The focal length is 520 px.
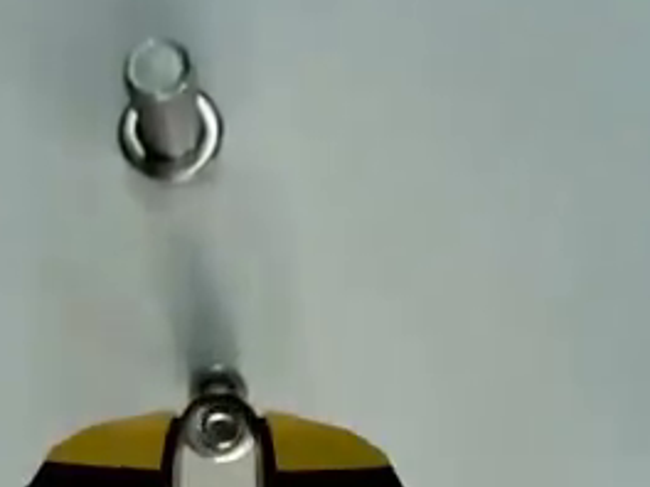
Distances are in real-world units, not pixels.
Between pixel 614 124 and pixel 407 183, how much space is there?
0.123 m

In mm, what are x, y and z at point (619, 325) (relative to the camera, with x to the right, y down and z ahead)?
(140, 40, 215)

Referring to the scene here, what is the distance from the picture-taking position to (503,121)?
213mm

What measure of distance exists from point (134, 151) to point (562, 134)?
18.4 centimetres

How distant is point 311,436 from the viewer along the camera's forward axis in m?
0.098

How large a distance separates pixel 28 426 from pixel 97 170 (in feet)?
0.328

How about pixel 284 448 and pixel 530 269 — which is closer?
pixel 284 448

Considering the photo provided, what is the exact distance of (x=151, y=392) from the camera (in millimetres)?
171

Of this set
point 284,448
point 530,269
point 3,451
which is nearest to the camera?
point 284,448

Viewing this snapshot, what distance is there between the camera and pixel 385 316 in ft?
0.628

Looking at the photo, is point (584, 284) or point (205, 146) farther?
point (584, 284)

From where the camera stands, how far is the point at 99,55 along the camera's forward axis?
0.181 metres

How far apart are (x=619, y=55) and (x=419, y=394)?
201 mm

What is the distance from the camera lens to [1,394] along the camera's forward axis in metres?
0.159

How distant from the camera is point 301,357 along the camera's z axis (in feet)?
0.601

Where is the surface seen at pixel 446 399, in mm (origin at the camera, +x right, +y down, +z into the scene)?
(49, 60, 193)

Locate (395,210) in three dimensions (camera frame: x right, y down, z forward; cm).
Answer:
(2.7, -1.2, 19.7)

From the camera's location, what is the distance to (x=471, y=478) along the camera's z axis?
7.54 inches

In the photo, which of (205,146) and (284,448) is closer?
(284,448)

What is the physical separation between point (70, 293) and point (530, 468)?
0.653ft

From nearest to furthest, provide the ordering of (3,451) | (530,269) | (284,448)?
1. (284,448)
2. (3,451)
3. (530,269)

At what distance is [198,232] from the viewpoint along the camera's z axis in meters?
0.181

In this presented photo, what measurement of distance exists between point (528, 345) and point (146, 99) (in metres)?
0.172
